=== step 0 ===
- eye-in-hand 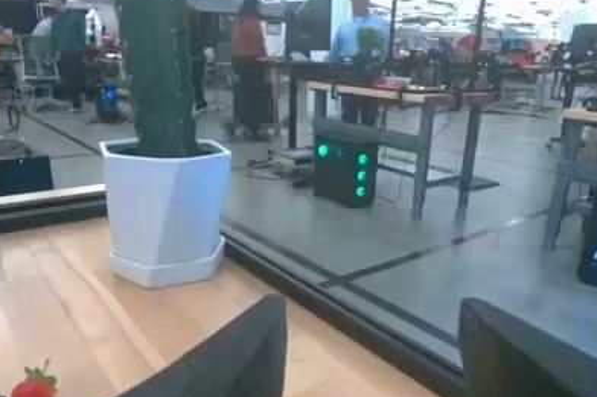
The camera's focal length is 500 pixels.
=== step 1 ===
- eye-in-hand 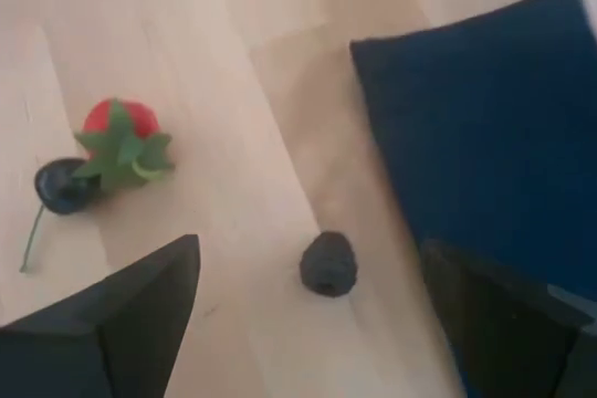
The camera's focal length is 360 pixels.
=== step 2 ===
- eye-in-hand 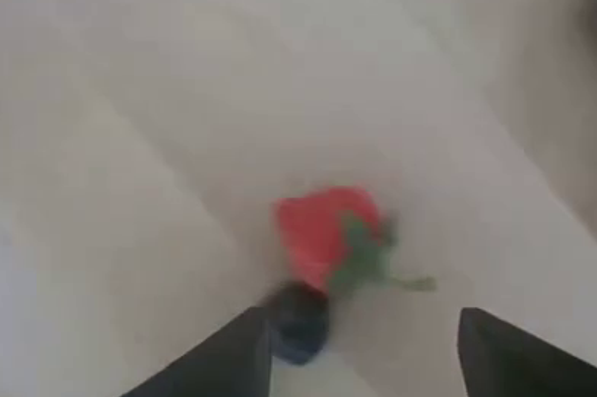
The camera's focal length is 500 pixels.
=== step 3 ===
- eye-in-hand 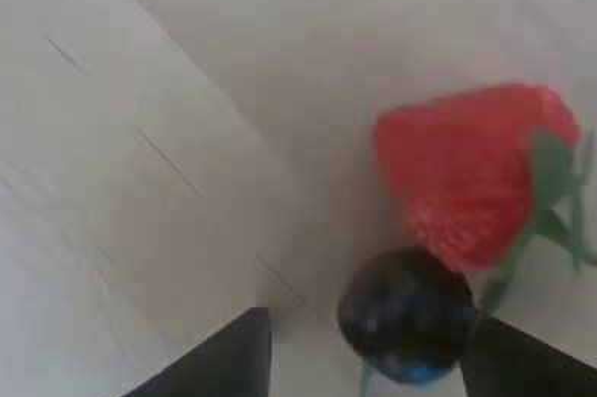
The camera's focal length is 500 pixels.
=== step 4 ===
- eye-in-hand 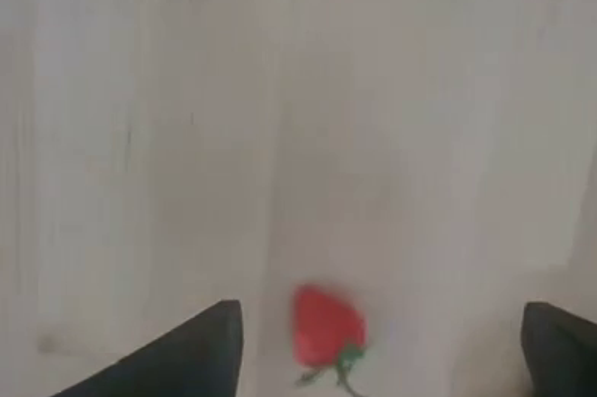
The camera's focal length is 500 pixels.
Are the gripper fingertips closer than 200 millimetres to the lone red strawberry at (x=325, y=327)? yes
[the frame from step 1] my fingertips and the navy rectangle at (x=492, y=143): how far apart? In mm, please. 98 millimetres
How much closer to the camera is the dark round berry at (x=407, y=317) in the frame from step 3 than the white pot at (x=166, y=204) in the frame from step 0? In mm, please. 417 millimetres
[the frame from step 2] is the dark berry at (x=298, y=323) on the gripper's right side no
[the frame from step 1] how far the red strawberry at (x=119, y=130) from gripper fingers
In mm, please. 89 millimetres
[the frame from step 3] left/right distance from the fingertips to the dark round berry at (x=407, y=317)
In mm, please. 4 millimetres right
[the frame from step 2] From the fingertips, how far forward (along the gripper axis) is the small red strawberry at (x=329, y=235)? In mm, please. 39 millimetres
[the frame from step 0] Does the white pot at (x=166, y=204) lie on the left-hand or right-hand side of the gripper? left
